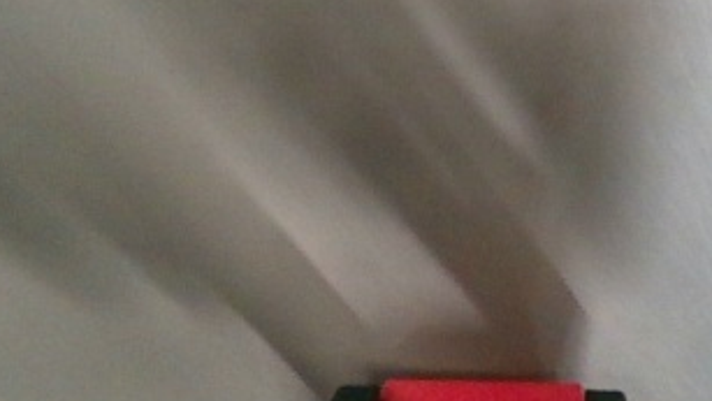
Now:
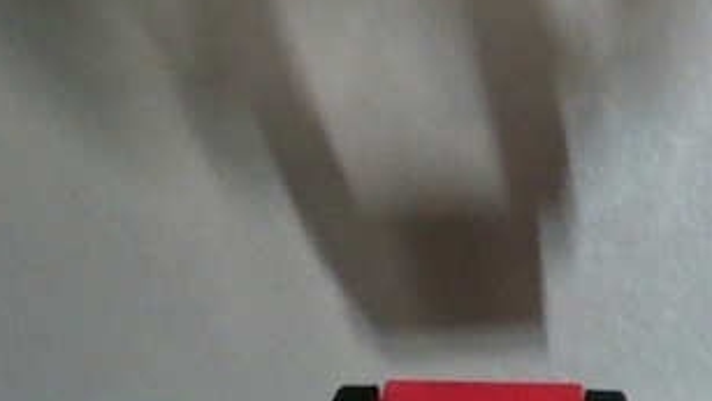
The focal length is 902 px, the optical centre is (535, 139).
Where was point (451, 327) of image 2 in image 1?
out of view
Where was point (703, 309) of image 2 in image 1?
out of view
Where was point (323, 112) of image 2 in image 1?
out of view
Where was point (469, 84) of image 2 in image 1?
out of view
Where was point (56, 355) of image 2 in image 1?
out of view
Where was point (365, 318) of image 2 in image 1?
out of view
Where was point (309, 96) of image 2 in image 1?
out of view
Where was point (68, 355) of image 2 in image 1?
out of view
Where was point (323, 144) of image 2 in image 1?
out of view
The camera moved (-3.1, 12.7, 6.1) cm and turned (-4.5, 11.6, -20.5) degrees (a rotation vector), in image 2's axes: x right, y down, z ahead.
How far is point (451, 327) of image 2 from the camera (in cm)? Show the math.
In image 1: out of view, so can't triangulate
Depth by eye: about 19.1 cm
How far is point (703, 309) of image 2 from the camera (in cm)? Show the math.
In image 1: out of view, so can't triangulate
Depth by eye: about 19.2 cm
